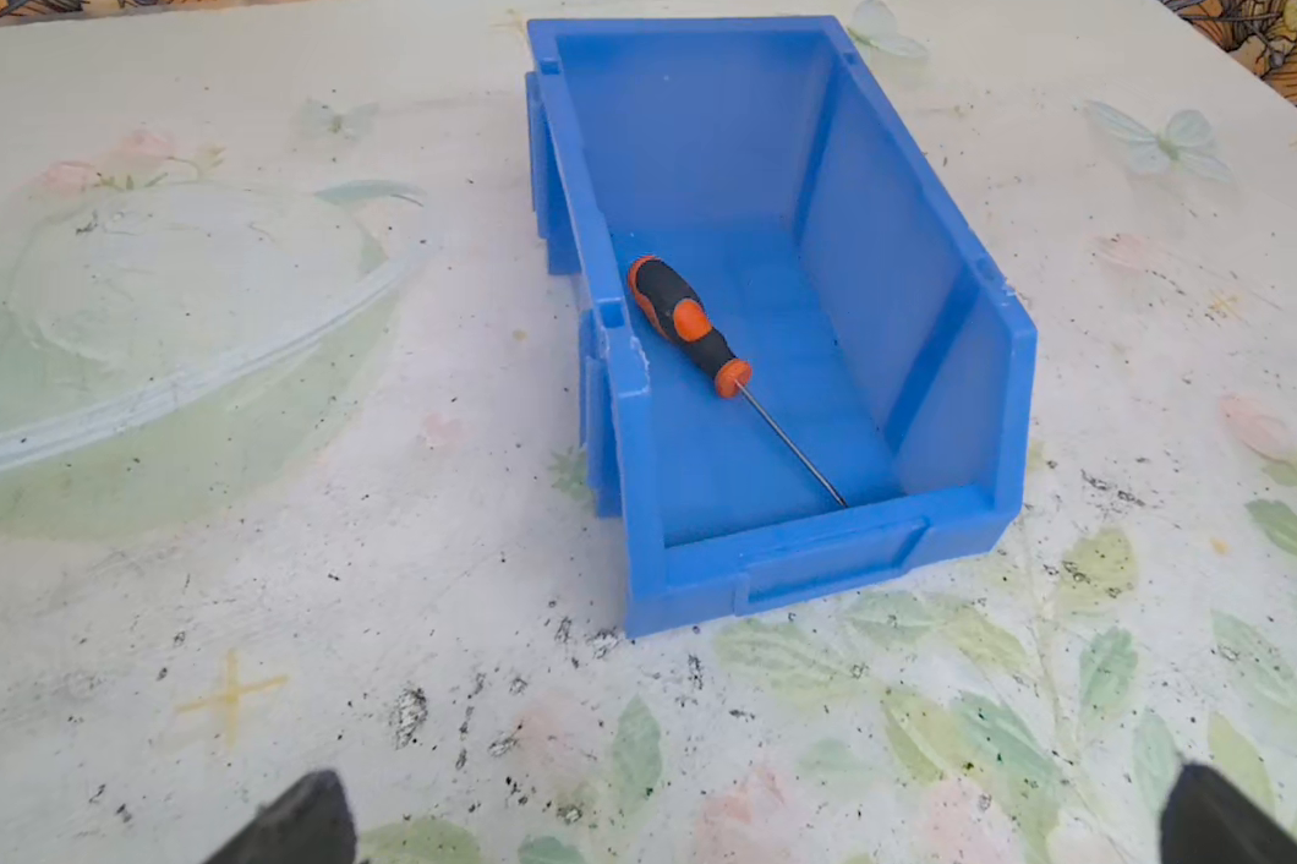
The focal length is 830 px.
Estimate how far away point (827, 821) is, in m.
0.293
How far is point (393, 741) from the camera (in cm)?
28.6
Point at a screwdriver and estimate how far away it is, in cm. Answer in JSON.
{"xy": [691, 331], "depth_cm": 40.1}
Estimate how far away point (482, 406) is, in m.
0.378
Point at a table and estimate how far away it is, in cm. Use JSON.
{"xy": [126, 661], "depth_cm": 28.8}
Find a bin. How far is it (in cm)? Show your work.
Location: (952, 355)
Opposite edges: (736, 17), (848, 590)
Span in the image = √((848 − 736)² + (590 − 17)²) = 584 px
Actual span ≈ 25.5 cm
Depth = focal length × actual span ÷ span in the image = 830 × 25.5 ÷ 584 = 36.2 cm
